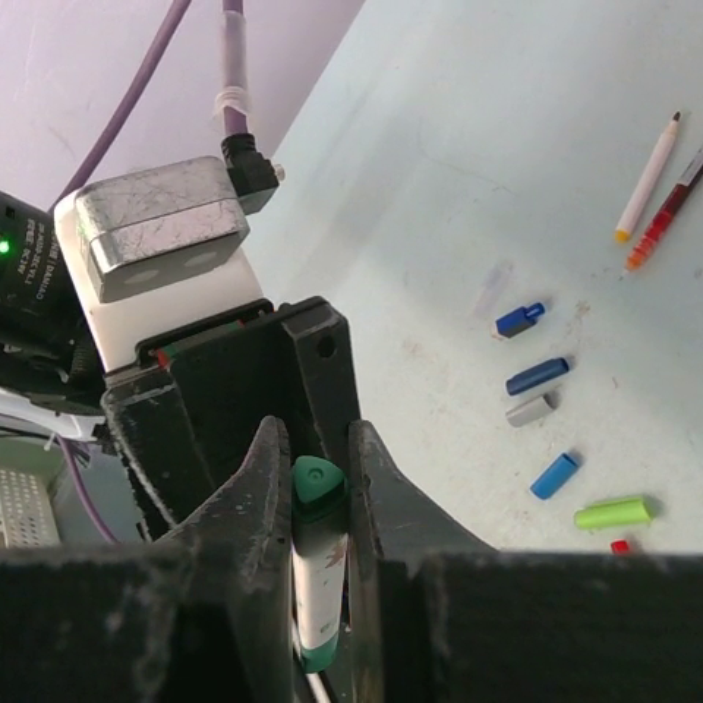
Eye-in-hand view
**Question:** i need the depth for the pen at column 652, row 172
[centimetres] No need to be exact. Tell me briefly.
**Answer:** I'd say 39 centimetres.

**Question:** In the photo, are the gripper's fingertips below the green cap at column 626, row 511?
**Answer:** No.

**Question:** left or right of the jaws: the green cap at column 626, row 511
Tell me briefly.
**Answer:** I'm going with right.

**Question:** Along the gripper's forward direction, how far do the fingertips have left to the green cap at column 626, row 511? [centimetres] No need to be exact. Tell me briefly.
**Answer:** 7 centimetres in the pointing direction.

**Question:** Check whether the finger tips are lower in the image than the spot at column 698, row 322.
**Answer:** Yes.

